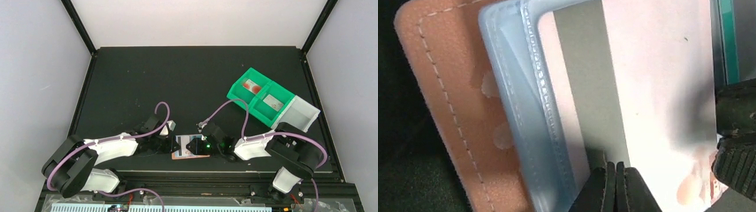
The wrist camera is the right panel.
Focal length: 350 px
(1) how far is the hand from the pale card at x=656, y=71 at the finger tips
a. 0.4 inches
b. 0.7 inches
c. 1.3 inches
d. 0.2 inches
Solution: c
